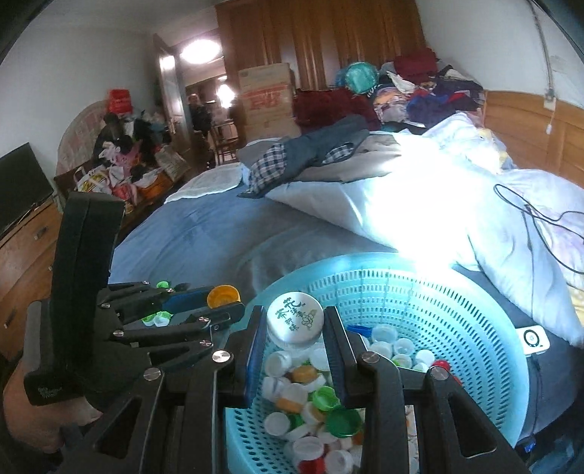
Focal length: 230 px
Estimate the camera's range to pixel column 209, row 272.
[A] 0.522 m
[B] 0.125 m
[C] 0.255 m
A
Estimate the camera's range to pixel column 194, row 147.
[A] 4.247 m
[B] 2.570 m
B
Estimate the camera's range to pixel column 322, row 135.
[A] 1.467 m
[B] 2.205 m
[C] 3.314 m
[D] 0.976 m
D
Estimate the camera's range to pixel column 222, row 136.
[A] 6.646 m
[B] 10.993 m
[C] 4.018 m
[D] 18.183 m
C
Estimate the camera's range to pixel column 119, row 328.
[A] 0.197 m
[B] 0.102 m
B
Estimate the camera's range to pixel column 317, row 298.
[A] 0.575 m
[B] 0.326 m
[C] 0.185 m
B
